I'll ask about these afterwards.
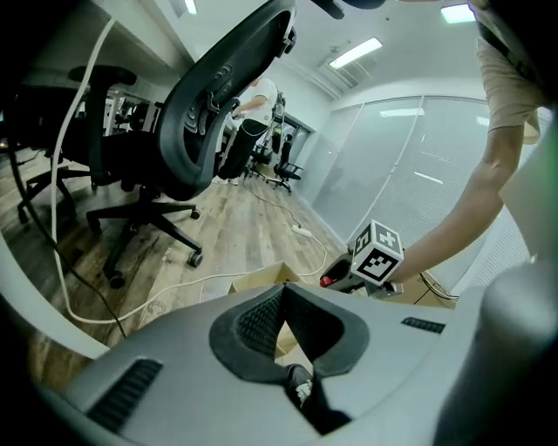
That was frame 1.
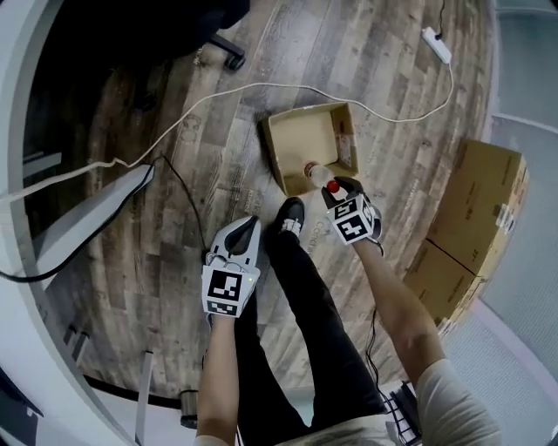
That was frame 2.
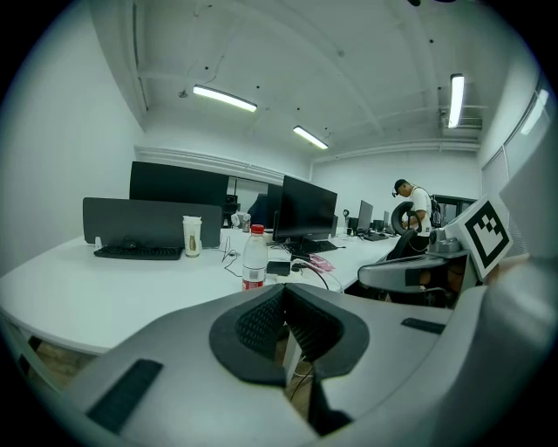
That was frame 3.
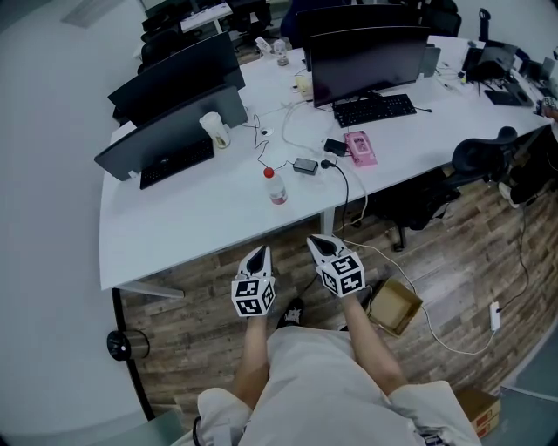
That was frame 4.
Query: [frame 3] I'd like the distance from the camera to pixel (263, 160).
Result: 360 cm
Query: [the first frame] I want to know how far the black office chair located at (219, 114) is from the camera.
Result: 33 cm
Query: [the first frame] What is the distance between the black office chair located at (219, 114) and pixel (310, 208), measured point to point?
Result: 230 cm
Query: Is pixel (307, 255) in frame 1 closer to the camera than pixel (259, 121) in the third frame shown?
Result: Yes
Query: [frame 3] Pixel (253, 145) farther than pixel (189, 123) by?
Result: 105 cm
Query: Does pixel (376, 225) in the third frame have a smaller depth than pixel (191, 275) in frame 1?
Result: No
